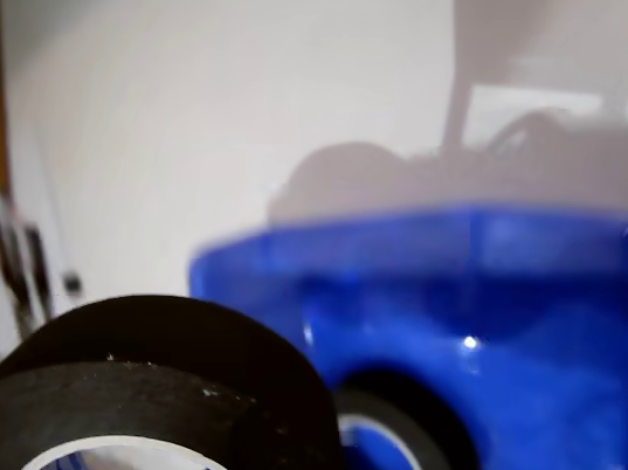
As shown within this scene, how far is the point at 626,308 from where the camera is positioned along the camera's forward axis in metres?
0.109

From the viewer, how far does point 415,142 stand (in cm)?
14.3

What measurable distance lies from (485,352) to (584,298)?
48 mm

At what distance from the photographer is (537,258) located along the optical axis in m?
0.122

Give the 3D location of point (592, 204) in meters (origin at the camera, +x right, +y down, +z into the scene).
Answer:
(0.106, -0.012, 0.110)

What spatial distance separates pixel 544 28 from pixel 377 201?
94mm

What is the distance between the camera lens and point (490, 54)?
120mm

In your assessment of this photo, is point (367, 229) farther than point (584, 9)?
Yes

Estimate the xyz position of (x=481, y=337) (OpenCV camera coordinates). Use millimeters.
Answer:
(82, 51, 142)

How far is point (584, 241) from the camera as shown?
0.113 meters

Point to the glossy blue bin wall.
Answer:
(508,309)

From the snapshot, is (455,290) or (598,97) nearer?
(598,97)

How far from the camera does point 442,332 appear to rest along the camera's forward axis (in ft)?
0.499

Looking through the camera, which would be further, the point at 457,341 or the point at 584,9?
the point at 457,341

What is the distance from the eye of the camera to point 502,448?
147 millimetres

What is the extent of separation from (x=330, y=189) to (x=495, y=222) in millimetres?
87

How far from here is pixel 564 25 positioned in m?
0.105

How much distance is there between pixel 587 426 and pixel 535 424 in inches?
0.80

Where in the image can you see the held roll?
[170,416]
